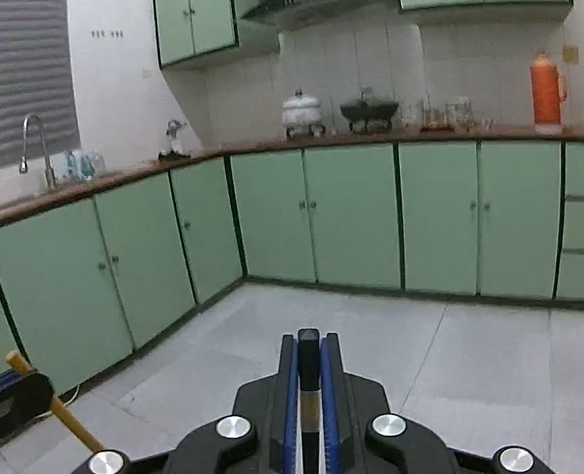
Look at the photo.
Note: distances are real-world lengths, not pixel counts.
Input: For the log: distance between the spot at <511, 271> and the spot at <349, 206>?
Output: Approximately 0.83 meters.
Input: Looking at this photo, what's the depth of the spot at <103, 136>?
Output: Approximately 2.10 meters.
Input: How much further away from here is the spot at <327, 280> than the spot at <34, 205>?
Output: Approximately 0.88 meters.
